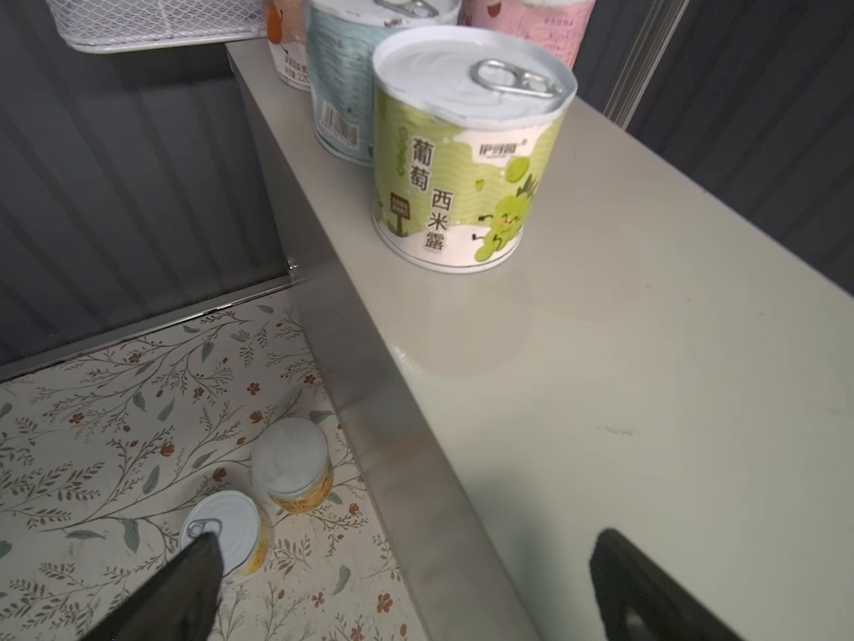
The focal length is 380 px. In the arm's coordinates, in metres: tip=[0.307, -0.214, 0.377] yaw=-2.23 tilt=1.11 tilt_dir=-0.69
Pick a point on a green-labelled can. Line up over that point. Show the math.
Green-labelled can: at (469, 151)
Where the gripper would land: (384, 619)
Gap right in the picture ≈ 0.020 m
Gap up in the picture ≈ 0.107 m
Picture right, in the arm's axes = (cos(yaw), sin(yaw)) = (cos(-2.23), sin(-2.23)) = (-0.612, -0.790)
Picture up, in the arm's axes = (-sin(yaw), cos(yaw)) = (0.790, -0.612)
Move = gap right · picture right + gap up · picture up = 0.020 · (-0.612, -0.790) + 0.107 · (0.790, -0.612) = (0.072, -0.081) m
New position = tip + move = (0.307, -0.214) + (0.072, -0.081) = (0.379, -0.295) m
Length of the move = √(0.072² + (-0.081)²) = 0.108 m
Lined up to begin with (within 0.02 m)? 0.108 ≥ 0.02, so no
